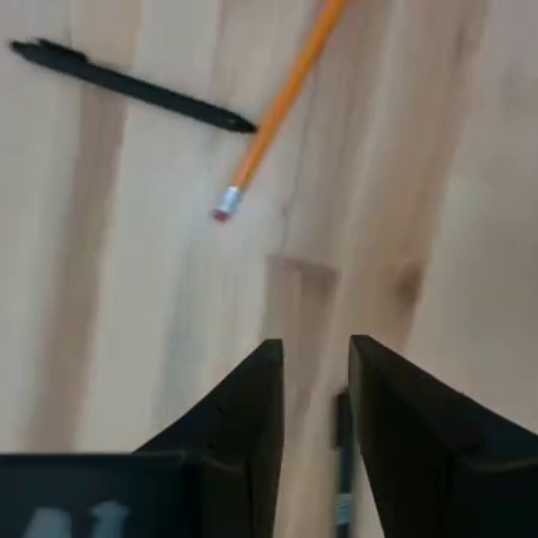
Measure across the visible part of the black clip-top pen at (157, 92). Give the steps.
Physical size ≈ 14.5 cm
Opposite edges: (11, 41), (254, 126)
Size in the image = √((254 − 11)² + (126 − 41)²) = 257 px
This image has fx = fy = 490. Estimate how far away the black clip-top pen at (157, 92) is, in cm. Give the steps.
Distance from the camera = focal length × physical size / size in the image = 490 × 14.5 / 257 = 27.6 cm
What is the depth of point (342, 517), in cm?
27.6
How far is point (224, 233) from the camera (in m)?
0.267
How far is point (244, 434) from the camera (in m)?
0.064
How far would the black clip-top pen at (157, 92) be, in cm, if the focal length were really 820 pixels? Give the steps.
Distance from the camera = focal length × physical size / size in the image = 820 × 14.5 / 257 = 46.3 cm
